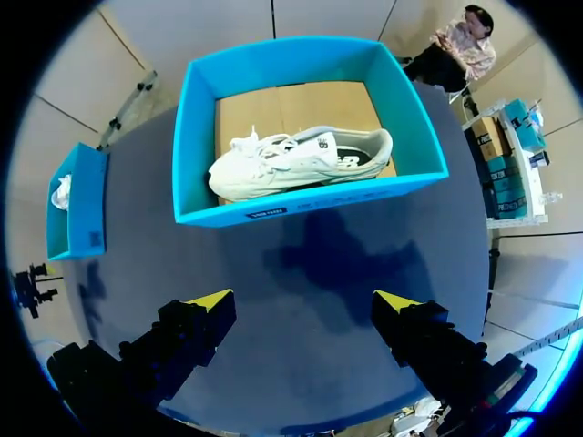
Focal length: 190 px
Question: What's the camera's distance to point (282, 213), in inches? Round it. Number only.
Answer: 12

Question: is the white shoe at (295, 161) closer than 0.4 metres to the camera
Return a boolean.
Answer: true

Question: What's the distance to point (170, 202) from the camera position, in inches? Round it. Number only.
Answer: 13

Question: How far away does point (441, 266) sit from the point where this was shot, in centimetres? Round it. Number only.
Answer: 35

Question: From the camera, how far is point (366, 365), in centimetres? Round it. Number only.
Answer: 33

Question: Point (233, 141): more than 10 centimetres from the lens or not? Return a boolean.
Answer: true

